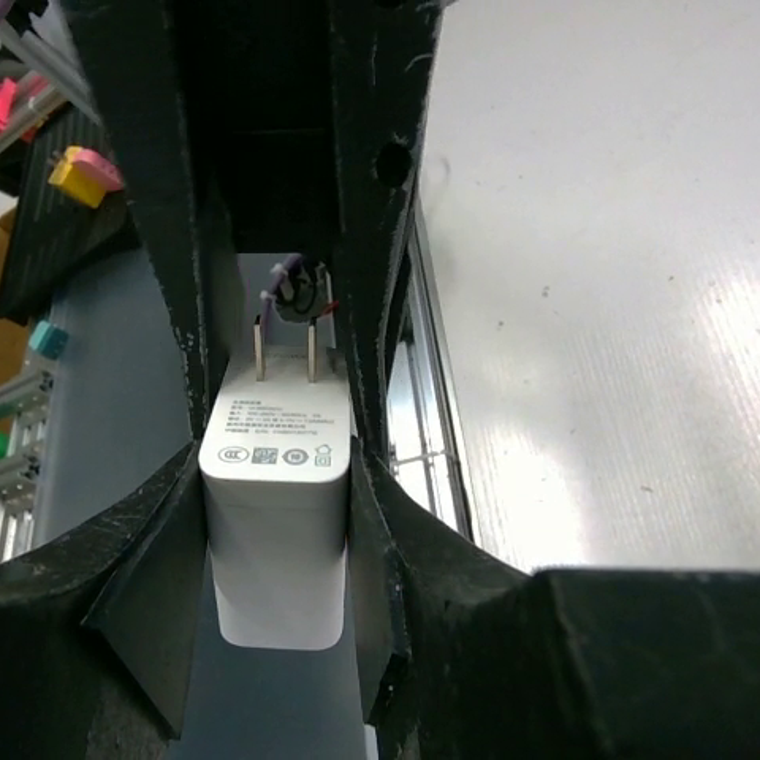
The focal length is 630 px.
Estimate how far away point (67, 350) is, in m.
0.827
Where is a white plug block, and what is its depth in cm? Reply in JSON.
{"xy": [276, 450], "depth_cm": 12.8}
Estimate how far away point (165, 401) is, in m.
0.676
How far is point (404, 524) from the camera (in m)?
0.093
